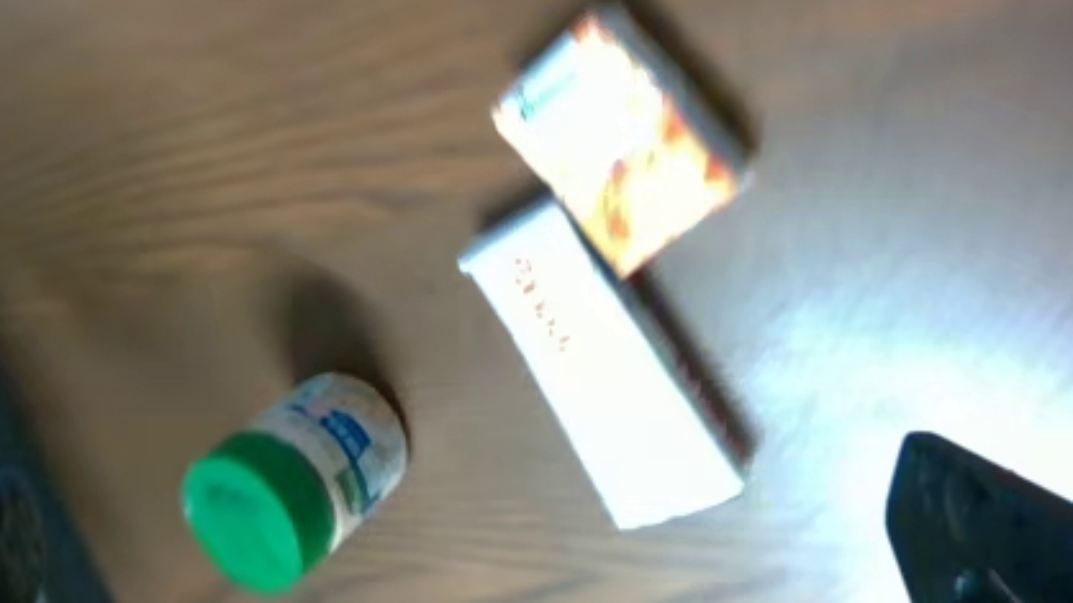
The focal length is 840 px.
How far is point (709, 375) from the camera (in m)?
0.308
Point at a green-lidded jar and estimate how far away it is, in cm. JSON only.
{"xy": [288, 483], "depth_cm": 33.8}
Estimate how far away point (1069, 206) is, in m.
0.236
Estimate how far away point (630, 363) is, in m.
0.294
